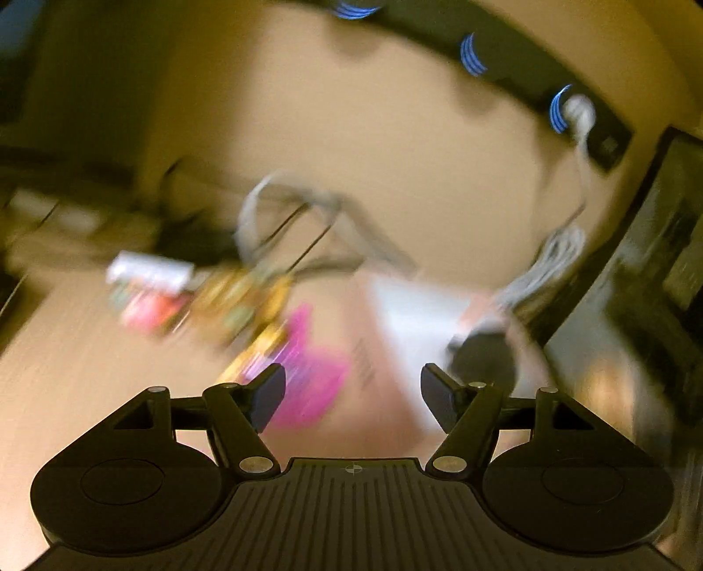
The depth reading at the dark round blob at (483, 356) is 12.3 inches.
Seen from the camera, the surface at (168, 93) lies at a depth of 10.9 inches.
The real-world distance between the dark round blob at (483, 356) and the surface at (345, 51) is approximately 13.5 inches.
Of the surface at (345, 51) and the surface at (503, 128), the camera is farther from the surface at (503, 128).
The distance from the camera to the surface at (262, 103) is 11.9 inches.
